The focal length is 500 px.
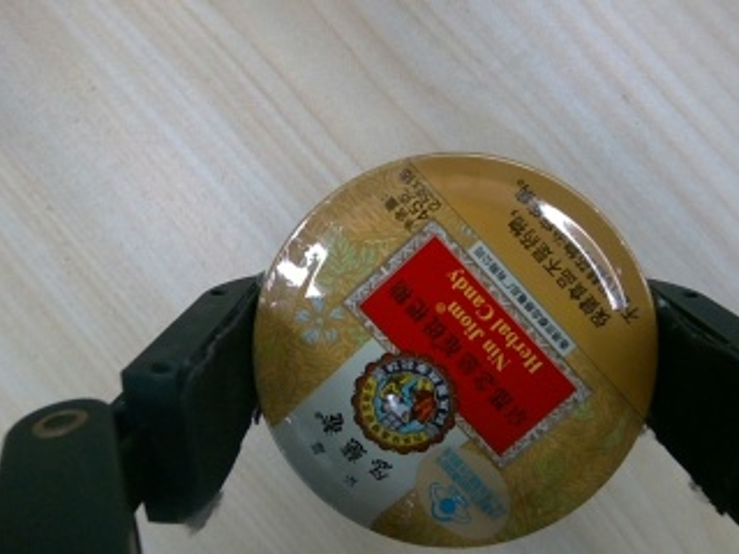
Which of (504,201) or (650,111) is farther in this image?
(650,111)

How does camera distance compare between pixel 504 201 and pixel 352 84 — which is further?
pixel 352 84

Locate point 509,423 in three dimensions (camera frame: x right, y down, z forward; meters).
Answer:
(0.021, 0.022, 0.073)

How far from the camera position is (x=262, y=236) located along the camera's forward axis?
145 millimetres

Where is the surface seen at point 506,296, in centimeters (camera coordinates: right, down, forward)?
(2.0, 0.3, 7.1)

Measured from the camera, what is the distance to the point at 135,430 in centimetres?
6.6

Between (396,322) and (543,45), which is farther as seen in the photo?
(543,45)

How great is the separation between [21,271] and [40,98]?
0.05 meters

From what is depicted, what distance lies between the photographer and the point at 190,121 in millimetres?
146

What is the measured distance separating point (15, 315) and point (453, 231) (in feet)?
0.47

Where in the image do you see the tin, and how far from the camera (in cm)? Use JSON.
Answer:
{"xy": [458, 347], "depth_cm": 7.2}

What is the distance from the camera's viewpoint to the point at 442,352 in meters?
0.07

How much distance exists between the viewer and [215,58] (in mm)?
145

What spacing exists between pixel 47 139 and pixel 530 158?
13.8 cm

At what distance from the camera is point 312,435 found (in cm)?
7.6

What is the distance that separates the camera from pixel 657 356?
7.7 centimetres

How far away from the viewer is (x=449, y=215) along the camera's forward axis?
71 millimetres

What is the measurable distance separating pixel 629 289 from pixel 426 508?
45 mm
